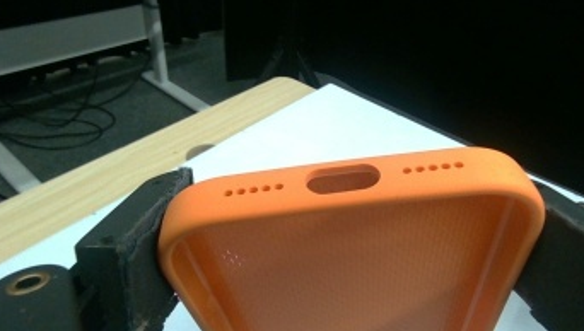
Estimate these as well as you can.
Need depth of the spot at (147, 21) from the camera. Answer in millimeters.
1623 mm or so.

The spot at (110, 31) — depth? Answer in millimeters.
1568 mm.

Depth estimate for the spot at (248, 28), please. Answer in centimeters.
153.9 cm or so.

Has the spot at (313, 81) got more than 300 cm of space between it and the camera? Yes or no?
No

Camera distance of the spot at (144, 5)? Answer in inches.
The spot at (144, 5) sits about 62.8 in away.

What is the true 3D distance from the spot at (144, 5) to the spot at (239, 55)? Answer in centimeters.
They're about 45.3 cm apart.

